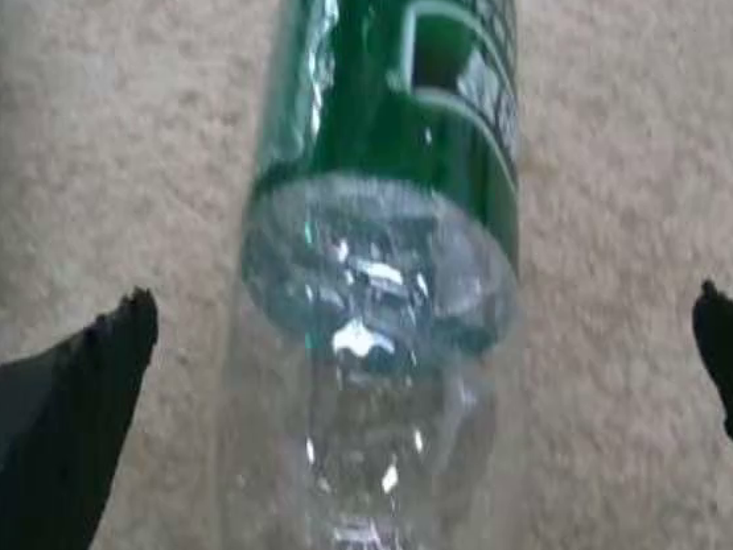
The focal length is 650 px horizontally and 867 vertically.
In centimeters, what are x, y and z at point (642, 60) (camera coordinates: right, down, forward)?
(9.1, -5.3, 21.4)

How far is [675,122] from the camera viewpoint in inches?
7.87

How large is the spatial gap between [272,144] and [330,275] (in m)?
0.024

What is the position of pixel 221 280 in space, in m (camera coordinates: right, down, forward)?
(-0.041, 0.001, 0.181)

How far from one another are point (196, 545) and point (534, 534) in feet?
0.252

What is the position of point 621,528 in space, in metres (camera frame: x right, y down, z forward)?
(0.057, 0.043, 0.141)

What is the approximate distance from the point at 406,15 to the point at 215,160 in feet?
0.323

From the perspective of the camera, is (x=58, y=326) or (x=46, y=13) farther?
(x=46, y=13)

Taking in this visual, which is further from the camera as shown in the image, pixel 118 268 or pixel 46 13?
pixel 46 13

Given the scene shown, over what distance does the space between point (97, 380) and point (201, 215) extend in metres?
0.098

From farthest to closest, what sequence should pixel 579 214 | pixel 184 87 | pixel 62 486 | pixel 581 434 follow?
pixel 184 87 → pixel 579 214 → pixel 581 434 → pixel 62 486

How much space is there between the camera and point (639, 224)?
0.181 meters

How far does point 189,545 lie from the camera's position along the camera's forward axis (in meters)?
0.145

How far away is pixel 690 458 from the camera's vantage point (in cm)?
14.8

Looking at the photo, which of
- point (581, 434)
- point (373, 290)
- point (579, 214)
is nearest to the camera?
point (373, 290)

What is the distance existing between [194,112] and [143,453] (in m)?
0.093

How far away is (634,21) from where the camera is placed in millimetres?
223

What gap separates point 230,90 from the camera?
0.219 meters

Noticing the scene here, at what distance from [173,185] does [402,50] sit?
10.5cm

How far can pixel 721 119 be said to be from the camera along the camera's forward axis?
199mm

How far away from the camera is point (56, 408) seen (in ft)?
0.280

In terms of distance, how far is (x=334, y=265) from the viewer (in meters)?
0.109
